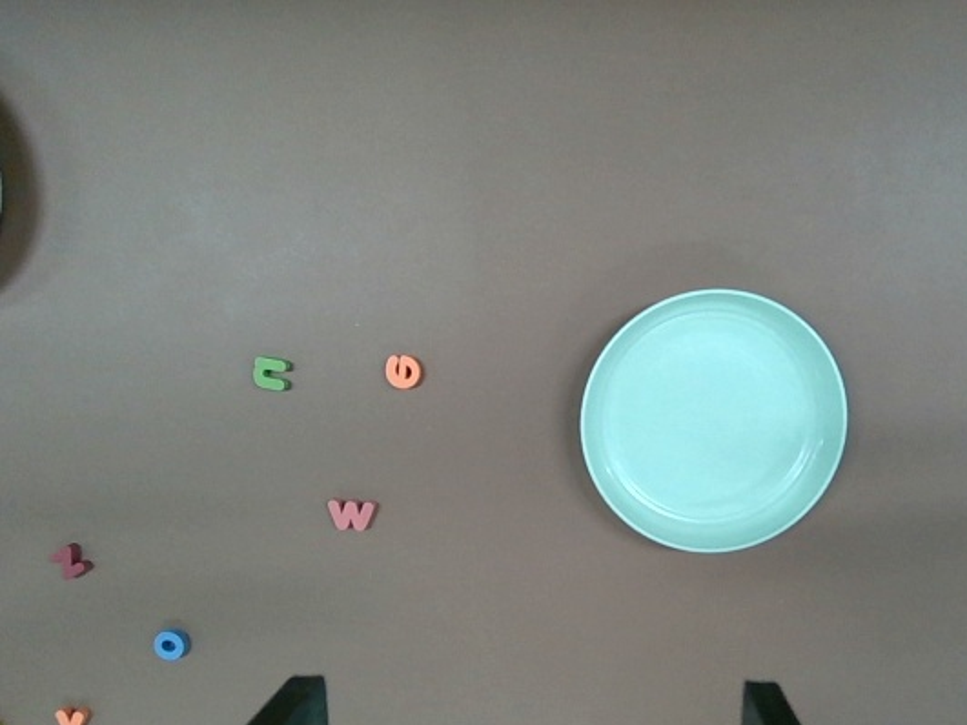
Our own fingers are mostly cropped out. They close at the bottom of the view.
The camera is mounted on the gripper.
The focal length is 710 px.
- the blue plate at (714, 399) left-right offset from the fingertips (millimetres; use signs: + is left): -111
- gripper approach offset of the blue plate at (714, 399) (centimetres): 38.1
